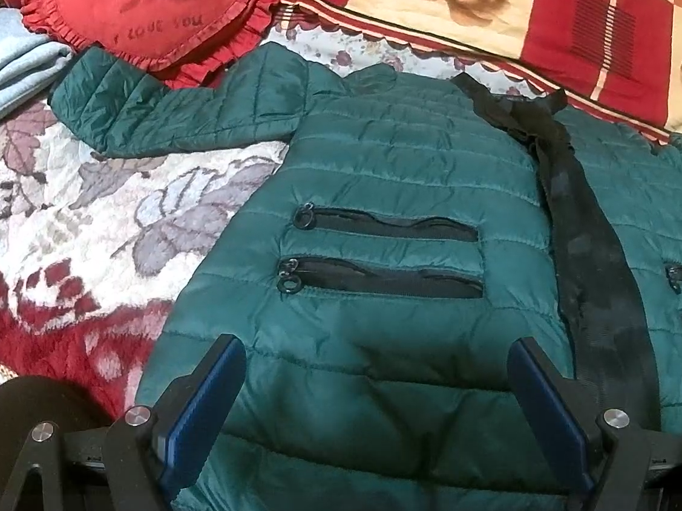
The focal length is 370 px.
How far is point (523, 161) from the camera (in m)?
0.28
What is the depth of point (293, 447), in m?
0.14
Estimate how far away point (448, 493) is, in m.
0.12
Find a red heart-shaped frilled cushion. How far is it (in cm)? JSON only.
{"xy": [177, 0], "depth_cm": 38.9}
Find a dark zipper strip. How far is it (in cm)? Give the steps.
Location: (298, 273)
Edge pixels: (278, 275), (475, 279)
Size in the image = sqrt((475 - 278)^2 + (279 - 275)^2) = 197 px
Real size ≈ 10.3 cm
Distance = focal length * real size / size in the image = 370 * 10.3 / 197 = 19.3 cm
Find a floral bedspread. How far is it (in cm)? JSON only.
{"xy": [56, 256], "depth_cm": 23.5}
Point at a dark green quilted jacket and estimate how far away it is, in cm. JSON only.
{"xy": [379, 278], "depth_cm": 19.2}
